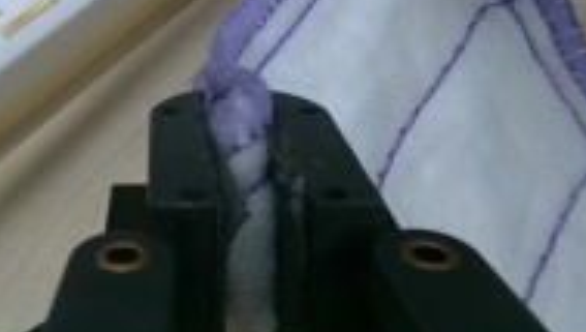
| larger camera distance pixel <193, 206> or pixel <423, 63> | Pixel <423, 63> |
